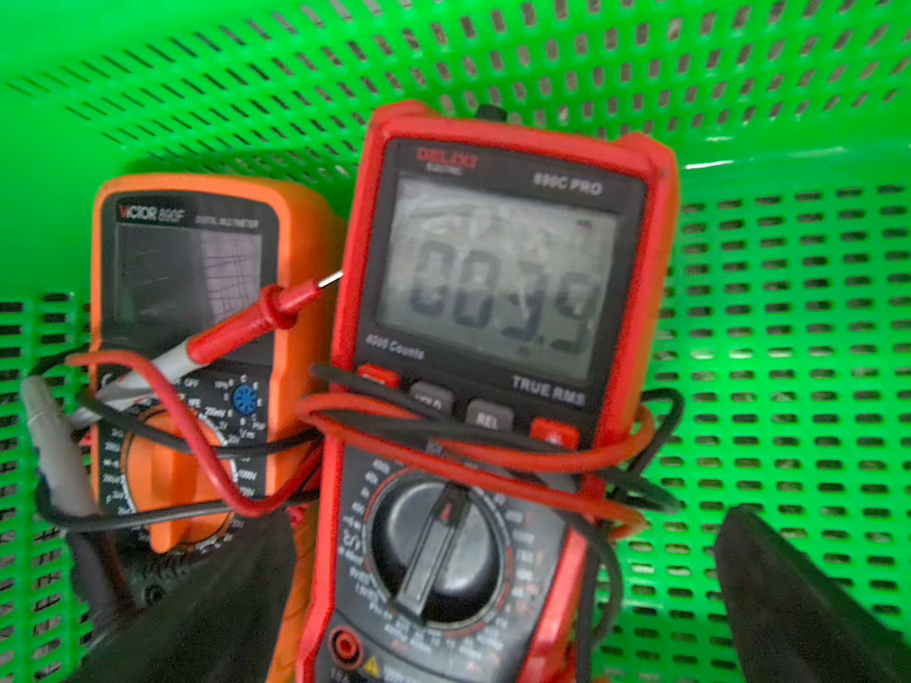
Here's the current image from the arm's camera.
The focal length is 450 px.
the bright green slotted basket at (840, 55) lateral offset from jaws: Right by 8.3cm.
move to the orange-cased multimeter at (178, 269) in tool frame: Left by 10.5cm, up by 2.7cm and forward by 6.7cm.
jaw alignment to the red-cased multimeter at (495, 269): Left by 0.2cm and up by 4.4cm.
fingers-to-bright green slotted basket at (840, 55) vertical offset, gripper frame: Up by 8.5cm.
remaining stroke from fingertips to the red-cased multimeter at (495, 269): 3.2cm.
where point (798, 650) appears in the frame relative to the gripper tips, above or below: Below.
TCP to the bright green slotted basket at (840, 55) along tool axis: 6.1cm.
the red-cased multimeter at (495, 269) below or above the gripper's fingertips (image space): Above.
